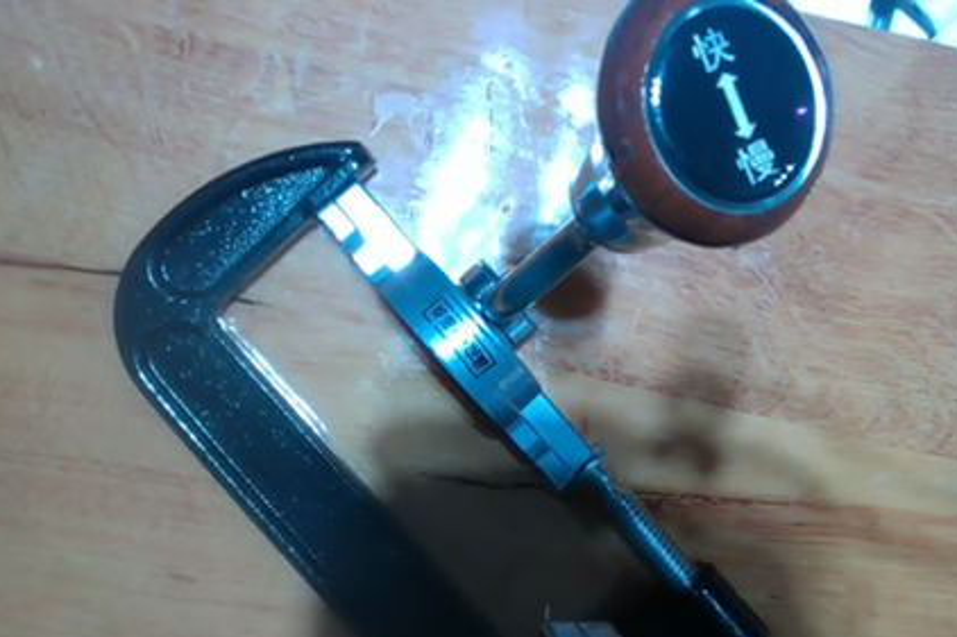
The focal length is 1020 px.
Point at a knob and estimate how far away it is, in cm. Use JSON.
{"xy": [715, 89], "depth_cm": 17.8}
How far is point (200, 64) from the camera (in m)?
0.436
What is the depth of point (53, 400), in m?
0.453
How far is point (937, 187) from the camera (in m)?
0.428
